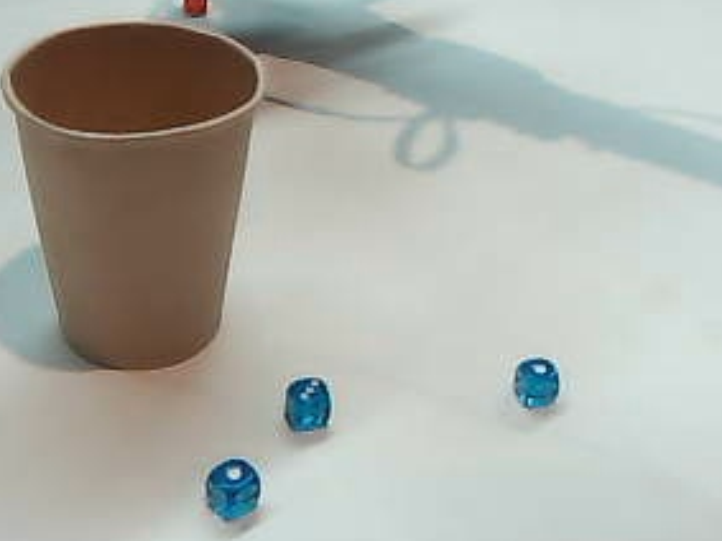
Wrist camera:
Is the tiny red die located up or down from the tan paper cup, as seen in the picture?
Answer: up
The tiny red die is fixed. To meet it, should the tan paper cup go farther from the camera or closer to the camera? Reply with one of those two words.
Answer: farther
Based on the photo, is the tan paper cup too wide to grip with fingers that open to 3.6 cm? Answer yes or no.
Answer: yes
